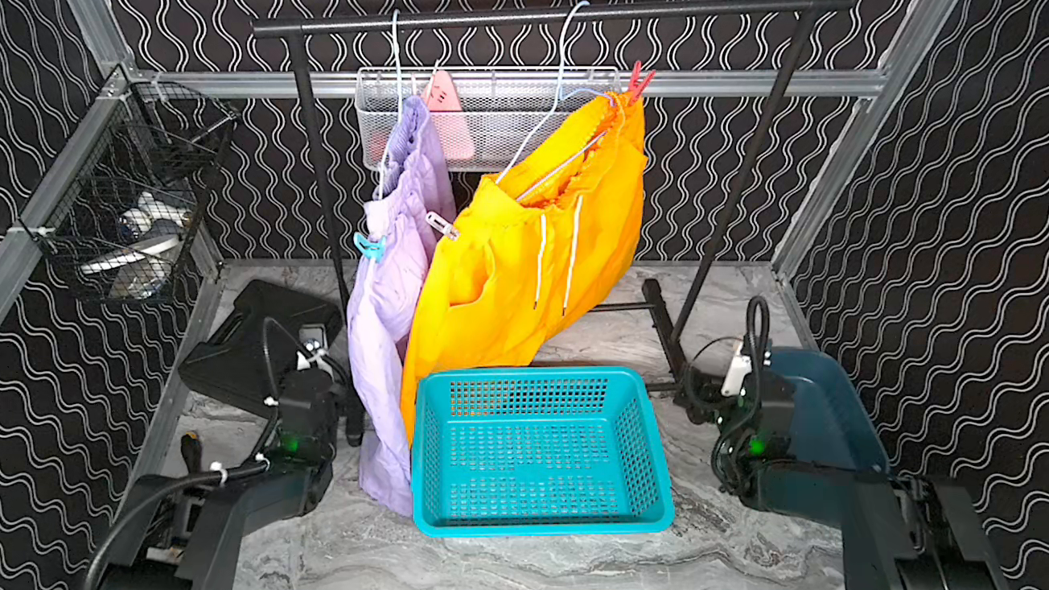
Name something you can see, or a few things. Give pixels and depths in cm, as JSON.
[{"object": "white clothespin", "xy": [431, 217], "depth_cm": 62.9}, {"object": "orange shorts", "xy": [535, 253], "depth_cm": 80.1}, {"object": "red clothespin", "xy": [638, 86], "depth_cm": 79.1}, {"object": "lilac shorts", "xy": [380, 290], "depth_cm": 62.7}, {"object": "teal clothespin", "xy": [368, 248], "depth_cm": 57.5}, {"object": "teal plastic basket", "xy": [499, 451], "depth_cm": 97.2}]
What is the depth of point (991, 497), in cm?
76.2
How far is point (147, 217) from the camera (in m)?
0.86
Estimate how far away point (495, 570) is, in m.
0.85
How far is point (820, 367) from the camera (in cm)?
100.6
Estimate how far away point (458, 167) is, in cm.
93.1
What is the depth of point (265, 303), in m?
1.07
